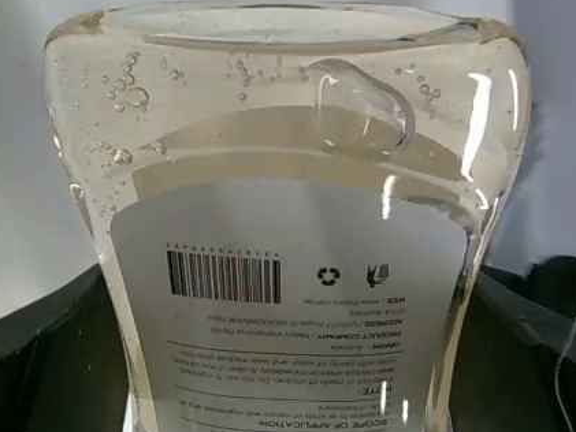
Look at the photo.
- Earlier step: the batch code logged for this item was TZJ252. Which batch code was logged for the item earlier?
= The batch code logged was TZJ252.
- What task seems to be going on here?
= Gripping a clear liquid-filled container
- Could you check if the pouch located at x=292, y=201 is closer to the camera than 4 cm? Reply YES or NO.
= NO.
- Which has the lower depth value, the spot at pixel x=567, y=0 or the spot at pixel x=88, y=330?
= spot at pixel x=88, y=330
- How far apart, point to point, are the spot at pixel x=464, y=347 and the pouch located at x=292, y=201? Use cm.
= 4.9
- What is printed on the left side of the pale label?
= It is a barcode.
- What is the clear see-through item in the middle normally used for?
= Holding liquid
- distance from camera to the spot at pixel x=268, y=358? Use cm.
= 10.0
